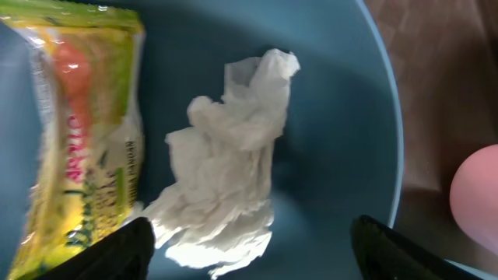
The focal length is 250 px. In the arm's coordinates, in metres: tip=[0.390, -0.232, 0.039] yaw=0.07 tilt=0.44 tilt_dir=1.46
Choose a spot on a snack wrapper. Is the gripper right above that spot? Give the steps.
Snack wrapper: at (83, 38)
Where the gripper would land: (246, 220)
Offset right in the image ≈ -0.067 m
Offset up in the image ≈ 0.074 m
Image right, in the arm's axes = (cos(yaw), sin(yaw)) = (cos(0.07), sin(0.07)) = (0.998, 0.070)
Image up, in the arm's axes = (-sin(yaw), cos(yaw)) = (-0.070, 0.998)
Move = offset right × image right + offset up × image up = -0.067 × (0.998, 0.070) + 0.074 × (-0.070, 0.998) = (-0.072, 0.069) m
Target = tip + move = (0.390, -0.232) + (-0.072, 0.069) = (0.318, -0.163) m
Length of the move = √((-0.072)² + 0.069²) = 0.100 m
Lined up (within 0.02 m)? 0.100 ≥ 0.02, so no
